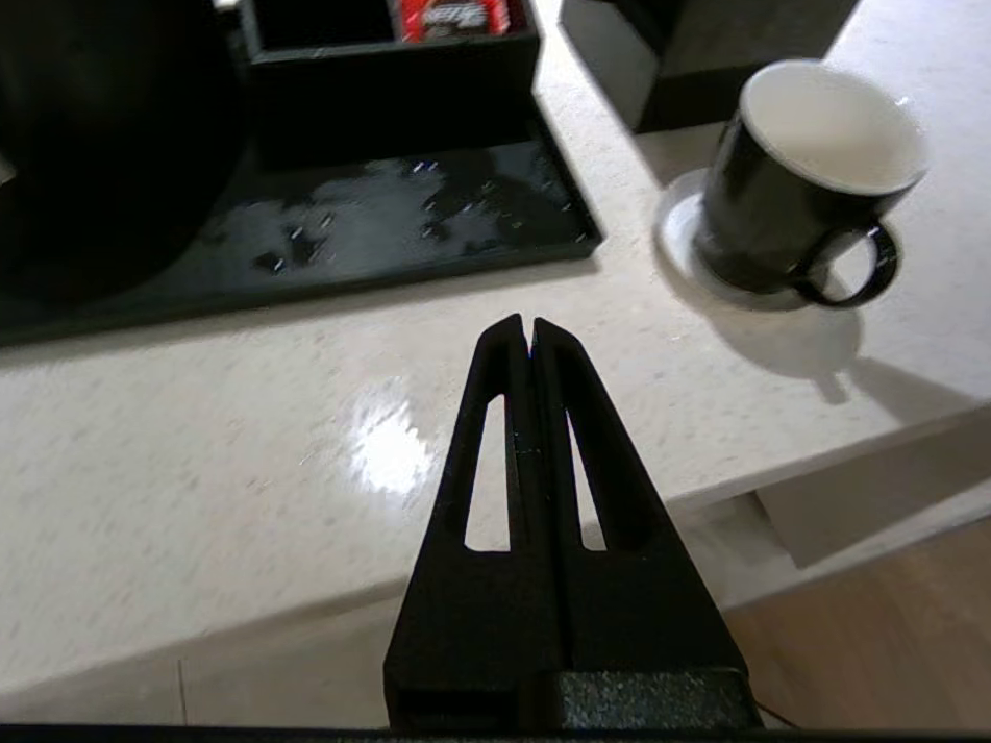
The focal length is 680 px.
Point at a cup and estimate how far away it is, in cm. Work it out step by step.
Location: (823, 145)
Endpoints: (782, 289), (847, 73)
Size in pixels = sqrt((847 - 782)**2 + (289 - 73)**2) = 226 px
Real size ~ 11.2 cm
Depth = focal length * real size / size in pixels = 680 * 11.2 / 226 = 33.7 cm
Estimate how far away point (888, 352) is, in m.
0.379
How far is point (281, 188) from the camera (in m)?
0.393
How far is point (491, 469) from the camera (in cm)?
31.5
